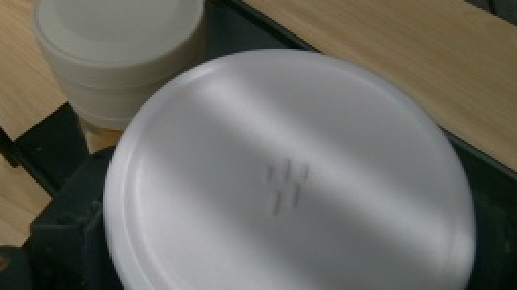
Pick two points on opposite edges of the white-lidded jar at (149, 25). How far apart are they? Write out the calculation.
True span: about 5.3 cm
Edge pixels: (55, 72), (202, 0)
Span in pixels = sqrt((202 - 55)^2 + (72 - 0)^2) = 164 px
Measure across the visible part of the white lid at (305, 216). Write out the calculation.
True span: about 4.9 cm
Edge pixels: (106, 214), (473, 218)
Span in pixels = sqrt((473 - 106)^2 + (218 - 214)^2) = 367 px
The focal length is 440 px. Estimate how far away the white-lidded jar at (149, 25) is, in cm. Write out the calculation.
Distance = focal length * true span / span in pixels = 440 * 5.3 / 164 = 14.2 cm
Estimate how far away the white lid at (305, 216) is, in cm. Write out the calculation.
Distance = focal length * true span / span in pixels = 440 * 4.9 / 367 = 5.9 cm
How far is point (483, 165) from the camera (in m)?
0.272
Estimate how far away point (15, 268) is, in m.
0.061
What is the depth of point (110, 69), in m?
0.132
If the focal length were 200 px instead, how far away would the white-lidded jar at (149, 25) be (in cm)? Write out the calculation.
Distance = focal length * true span / span in pixels = 200 * 5.3 / 164 = 6.5 cm
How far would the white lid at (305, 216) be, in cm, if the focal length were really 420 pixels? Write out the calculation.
Distance = focal length * true span / span in pixels = 420 * 4.9 / 367 = 5.6 cm
